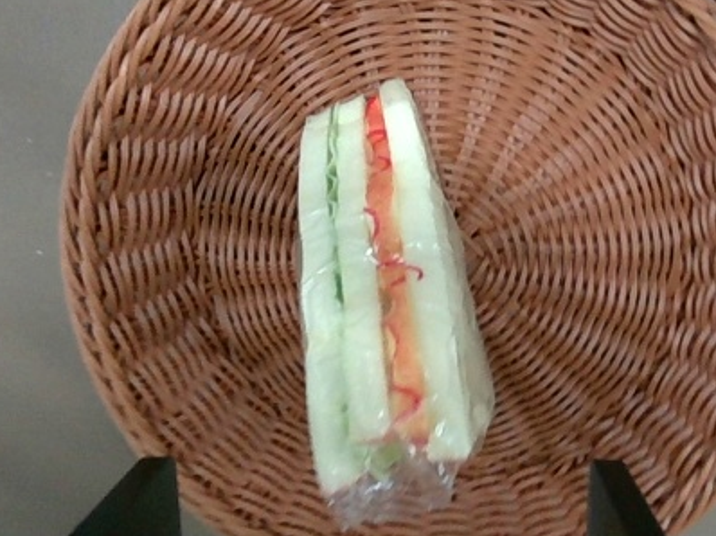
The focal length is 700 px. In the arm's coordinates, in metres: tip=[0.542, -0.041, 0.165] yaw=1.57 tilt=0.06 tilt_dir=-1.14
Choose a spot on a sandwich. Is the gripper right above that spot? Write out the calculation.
Sandwich: at (382, 328)
Going straight down, the gripper lands at: (406, 395)
Gap right in the picture: about -0.009 m
Gap up in the picture: about 0.016 m
Picture right, in the arm's axes = (cos(yaw), sin(yaw)) = (cos(1.57), sin(1.57)) = (0.001, 1.000)
Picture up, in the arm's axes = (-sin(yaw), cos(yaw)) = (-1.000, 0.001)
Move = gap right * picture right + gap up * picture up = -0.009 * (0.001, 1.000) + 0.016 * (-1.000, 0.001) = (-0.016, -0.009) m
Goal = tip + move = (0.542, -0.041) + (-0.016, -0.009) = (0.526, -0.050) m
Distance to move = sqrt((-0.016)^2 + (-0.009)^2) = 0.018 m
Lined up (within 0.02 m)? 0.018 < 0.02, so yes
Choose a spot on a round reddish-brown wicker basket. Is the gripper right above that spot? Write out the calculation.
Round reddish-brown wicker basket: at (652, 166)
Going straight down, the gripper lands at: (406, 395)
Gap right in the picture: about 0.094 m
Gap up in the picture: about 0.059 m
Picture right, in the arm's axes = (cos(yaw), sin(yaw)) = (cos(1.57), sin(1.57)) = (0.001, 1.000)
Picture up, in the arm's axes = (-sin(yaw), cos(yaw)) = (-1.000, 0.001)
Move = gap right * picture right + gap up * picture up = 0.094 * (0.001, 1.000) + 0.059 * (-1.000, 0.001) = (-0.059, 0.094) m
Goal = tip + move = (0.542, -0.041) + (-0.059, 0.094) = (0.483, 0.053) m
Distance to move = sqrt((-0.059)^2 + 0.094^2) = 0.111 m
Lined up (within 0.02 m)? 0.111 >= 0.02, so no
